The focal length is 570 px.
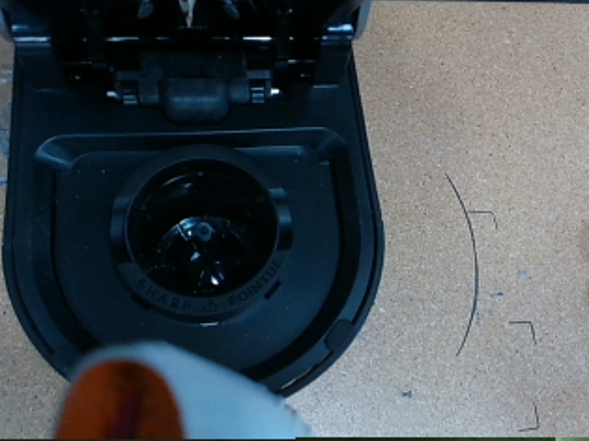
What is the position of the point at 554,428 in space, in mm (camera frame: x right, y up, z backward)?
(203, -163, -448)

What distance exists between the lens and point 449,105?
1.776 ft

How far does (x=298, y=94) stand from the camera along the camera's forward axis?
208 mm

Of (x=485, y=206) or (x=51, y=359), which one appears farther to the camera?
(x=485, y=206)

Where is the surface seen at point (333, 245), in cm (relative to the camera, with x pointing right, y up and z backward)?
(1.4, -0.9, -19.9)

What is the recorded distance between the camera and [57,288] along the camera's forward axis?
0.586 feet

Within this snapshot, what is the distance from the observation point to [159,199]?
203 millimetres

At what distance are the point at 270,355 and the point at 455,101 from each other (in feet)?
1.395

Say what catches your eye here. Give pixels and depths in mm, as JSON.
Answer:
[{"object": "tabletop", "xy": [474, 256], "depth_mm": 491}, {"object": "round chamber", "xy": [202, 238], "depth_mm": 223}]

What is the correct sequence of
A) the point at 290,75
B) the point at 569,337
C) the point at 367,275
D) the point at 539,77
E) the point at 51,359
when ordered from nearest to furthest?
the point at 51,359, the point at 367,275, the point at 290,75, the point at 569,337, the point at 539,77

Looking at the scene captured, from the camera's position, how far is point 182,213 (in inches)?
8.59

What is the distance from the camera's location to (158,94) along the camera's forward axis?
193mm

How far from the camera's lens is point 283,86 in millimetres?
208

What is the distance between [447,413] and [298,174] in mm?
310

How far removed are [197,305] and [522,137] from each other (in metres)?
0.450

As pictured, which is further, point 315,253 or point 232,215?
point 232,215

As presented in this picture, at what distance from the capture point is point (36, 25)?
6.77 inches

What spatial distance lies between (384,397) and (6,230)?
33.3 centimetres
